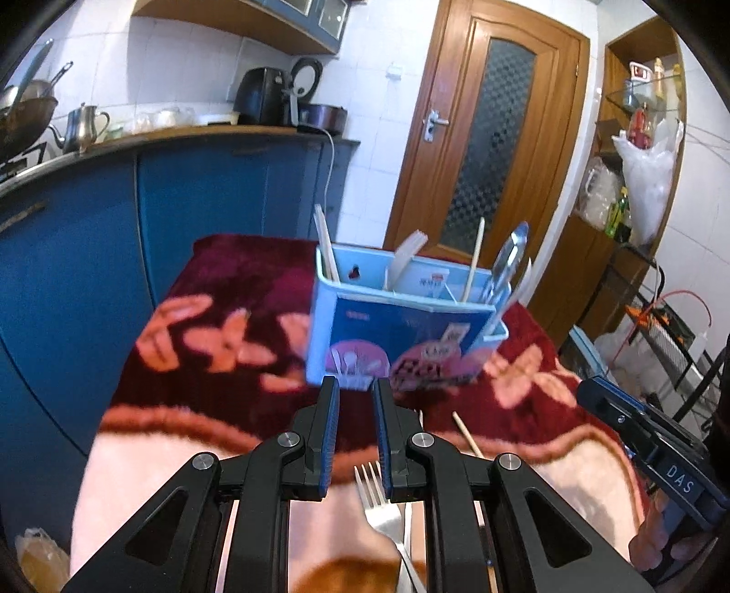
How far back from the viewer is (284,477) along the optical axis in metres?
0.065

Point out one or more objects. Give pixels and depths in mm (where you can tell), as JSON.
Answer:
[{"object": "light blue utensil box", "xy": [402, 329], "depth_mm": 202}, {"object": "wire rack", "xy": [662, 319]}, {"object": "loose chopstick", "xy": [468, 434], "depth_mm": 223}, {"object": "metal fork", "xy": [379, 497]}, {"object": "red flowered blanket", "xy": [219, 347], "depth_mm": 269}, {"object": "wooden door", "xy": [484, 137], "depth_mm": 1133}]

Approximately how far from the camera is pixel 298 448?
0.074 meters

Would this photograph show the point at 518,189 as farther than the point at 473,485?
Yes

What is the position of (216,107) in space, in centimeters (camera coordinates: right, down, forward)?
(-66.0, -94.1, 91.6)

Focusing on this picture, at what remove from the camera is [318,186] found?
1.190 meters

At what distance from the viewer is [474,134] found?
1.142m

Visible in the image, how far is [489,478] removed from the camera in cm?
6.4

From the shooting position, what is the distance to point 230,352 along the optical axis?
271 millimetres

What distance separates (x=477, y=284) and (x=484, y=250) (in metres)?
1.343

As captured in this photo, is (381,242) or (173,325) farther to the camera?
(381,242)

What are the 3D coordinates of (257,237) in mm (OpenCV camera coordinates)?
(-187, -136, 483)

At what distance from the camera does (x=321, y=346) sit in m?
0.221

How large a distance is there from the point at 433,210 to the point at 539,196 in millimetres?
612

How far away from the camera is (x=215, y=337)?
0.273 metres

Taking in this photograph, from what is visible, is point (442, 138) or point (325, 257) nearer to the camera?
point (325, 257)

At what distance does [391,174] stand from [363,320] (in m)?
1.443

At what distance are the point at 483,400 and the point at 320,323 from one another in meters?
0.189
